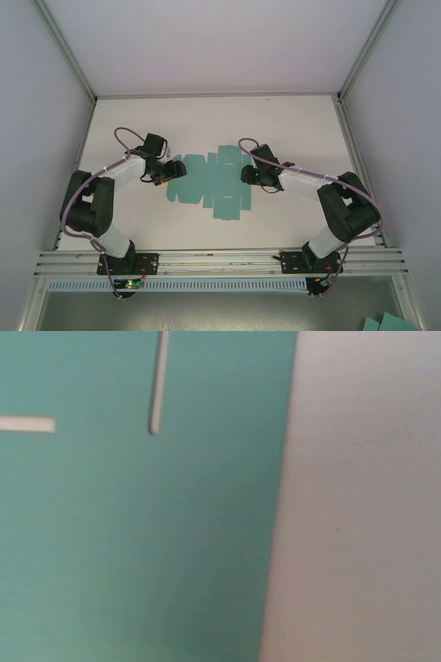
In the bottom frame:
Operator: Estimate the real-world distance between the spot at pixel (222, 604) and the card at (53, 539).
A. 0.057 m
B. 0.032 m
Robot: A
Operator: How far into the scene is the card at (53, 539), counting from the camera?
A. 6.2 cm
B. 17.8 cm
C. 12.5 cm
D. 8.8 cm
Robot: C
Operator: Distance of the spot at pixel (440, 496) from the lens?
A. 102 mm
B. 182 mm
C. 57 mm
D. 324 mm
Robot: A
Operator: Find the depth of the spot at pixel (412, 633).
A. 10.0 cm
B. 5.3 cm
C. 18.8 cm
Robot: A
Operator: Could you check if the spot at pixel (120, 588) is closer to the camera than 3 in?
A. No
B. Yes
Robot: A
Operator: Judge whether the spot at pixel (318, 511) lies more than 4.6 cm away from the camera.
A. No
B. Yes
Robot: B
